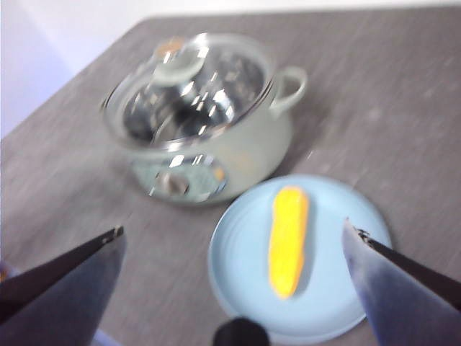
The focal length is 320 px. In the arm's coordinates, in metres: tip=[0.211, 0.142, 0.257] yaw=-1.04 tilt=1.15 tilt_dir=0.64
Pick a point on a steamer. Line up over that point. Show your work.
Steamer: at (217, 138)
Where the gripper would land: below the image
Gap right in the image ≈ -0.049 m
Gap up in the image ≈ 0.204 m
Image right, in the arm's axes = (cos(yaw), sin(yaw)) = (cos(-1.04), sin(-1.04)) = (0.506, -0.862)
Image up, in the arm's axes = (-sin(yaw), cos(yaw)) = (0.862, 0.506)
Move = gap right × image right + gap up × image up = -0.049 × (0.506, -0.862) + 0.204 × (0.862, 0.506) = (0.151, 0.145) m
New position = tip + move = (0.211, 0.142) + (0.151, 0.145) = (0.362, 0.287) m
Distance to move = √(0.151² + 0.145²) = 0.209 m
Lined up before moving (within 0.02 m)? 0.209 ≥ 0.02, so no
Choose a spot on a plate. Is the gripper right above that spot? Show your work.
Plate: at (241, 277)
Where the gripper would land: below the image
Gap right in the image ≈ -0.050 m
Gap up in the image ≈ 0.100 m
Image right, in the arm's axes = (cos(yaw), sin(yaw)) = (cos(-1.04), sin(-1.04)) = (0.506, -0.862)
Image up, in the arm's axes = (-sin(yaw), cos(yaw)) = (0.862, 0.506)
Move = gap right × image right + gap up × image up = -0.050 × (0.506, -0.862) + 0.100 × (0.862, 0.506) = (0.061, 0.094) m
New position = tip + move = (0.211, 0.142) + (0.061, 0.094) = (0.272, 0.236) m
Distance to move = √(0.061² + 0.094²) = 0.112 m
Lined up (within 0.02 m)? 0.112 ≥ 0.02, so no
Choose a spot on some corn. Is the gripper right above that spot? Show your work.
Corn: at (287, 240)
Where the gripper would land: below the image
Gap right in the image ≈ 0.010 m
Gap up in the image ≈ 0.119 m
Image right, in the arm's axes = (cos(yaw), sin(yaw)) = (cos(-1.04), sin(-1.04)) = (0.506, -0.862)
Image up, in the arm's axes = (-sin(yaw), cos(yaw)) = (0.862, 0.506)
Move = gap right × image right + gap up × image up = 0.010 × (0.506, -0.862) + 0.119 × (0.862, 0.506) = (0.108, 0.052) m
New position = tip + move = (0.211, 0.142) + (0.108, 0.052) = (0.319, 0.194) m
Distance to move = √(0.108² + 0.052²) = 0.120 m
Lined up (within 0.02 m)? 0.120 ≥ 0.02, so no
